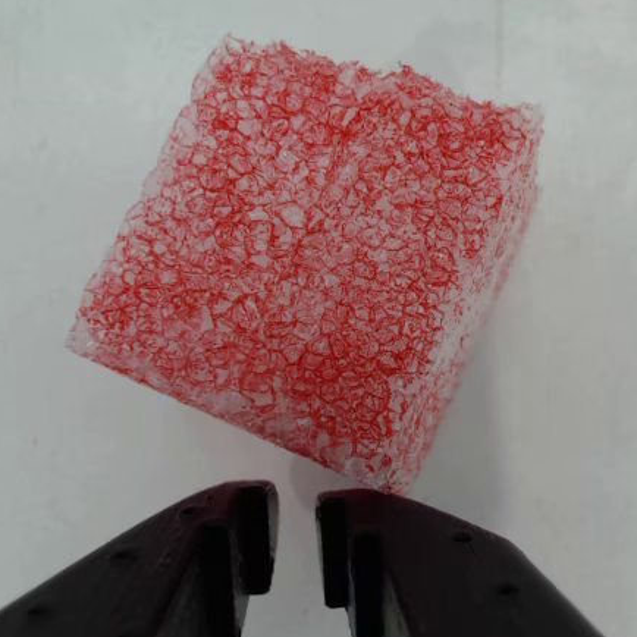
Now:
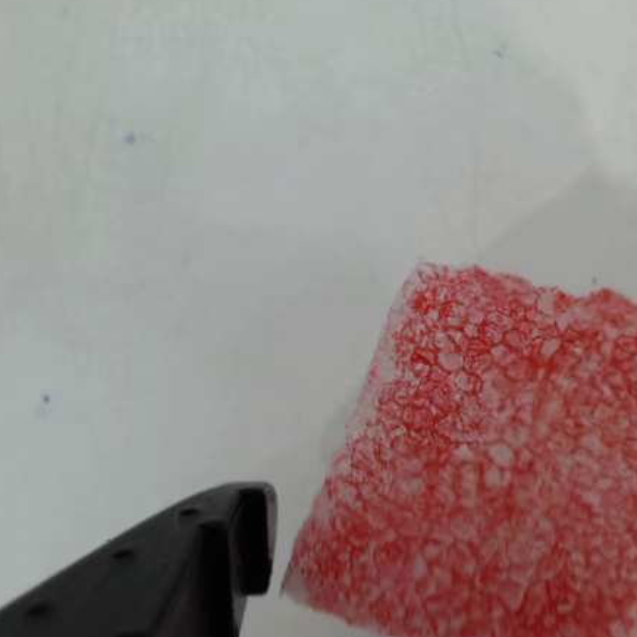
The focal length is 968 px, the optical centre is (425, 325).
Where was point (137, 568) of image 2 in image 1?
on the gripper
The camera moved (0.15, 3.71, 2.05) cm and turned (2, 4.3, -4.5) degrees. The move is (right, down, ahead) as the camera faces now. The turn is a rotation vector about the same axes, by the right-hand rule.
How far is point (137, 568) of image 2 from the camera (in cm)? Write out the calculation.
Match in image 1: it moves with the camera, so can't triangulate
Depth by eye ≈ 9.6 cm
